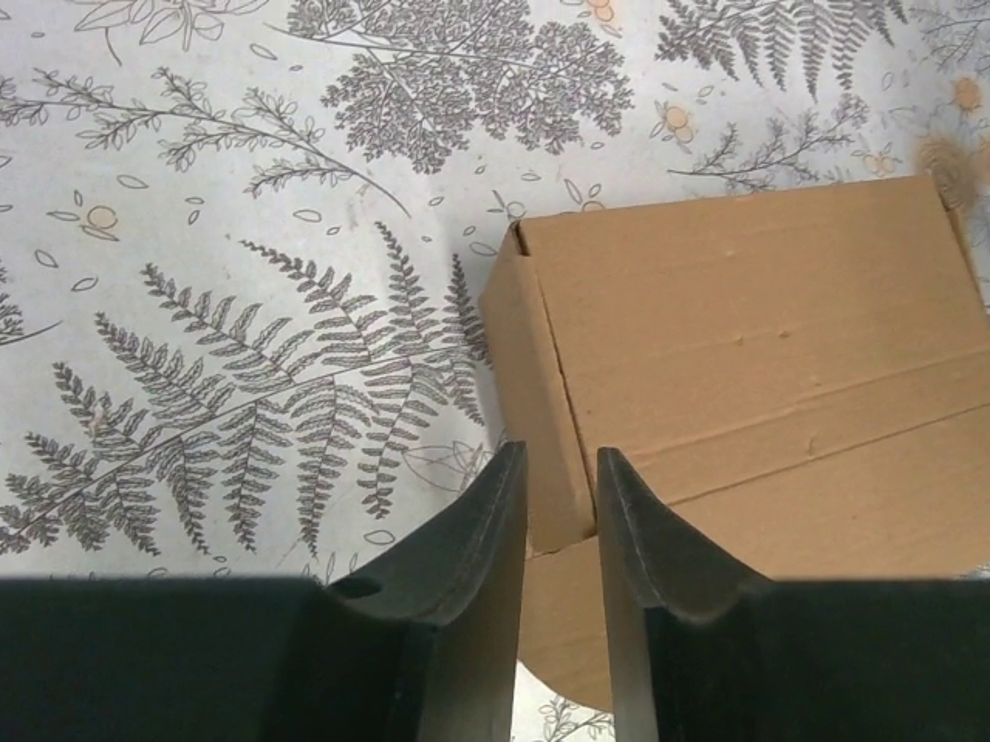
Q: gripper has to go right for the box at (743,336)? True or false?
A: True
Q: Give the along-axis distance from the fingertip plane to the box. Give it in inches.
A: 2.5 in or so.
